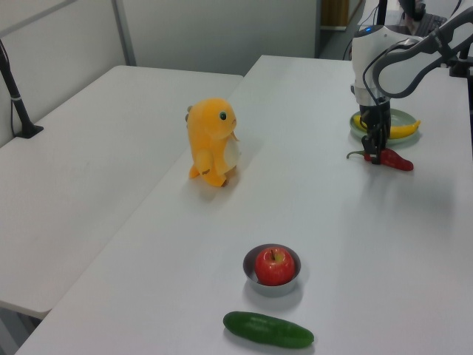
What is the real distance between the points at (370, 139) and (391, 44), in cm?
23.7
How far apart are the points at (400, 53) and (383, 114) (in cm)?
20.6
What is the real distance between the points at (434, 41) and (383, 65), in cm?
11.0
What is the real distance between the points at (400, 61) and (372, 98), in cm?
16.9
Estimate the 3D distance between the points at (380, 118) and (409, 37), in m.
0.206
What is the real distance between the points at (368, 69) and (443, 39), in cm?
20.4
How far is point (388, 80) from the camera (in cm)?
97.7
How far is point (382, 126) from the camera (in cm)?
119.7
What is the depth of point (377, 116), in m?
1.144
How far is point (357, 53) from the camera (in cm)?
107.5
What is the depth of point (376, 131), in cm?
117.6
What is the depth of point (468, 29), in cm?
87.3
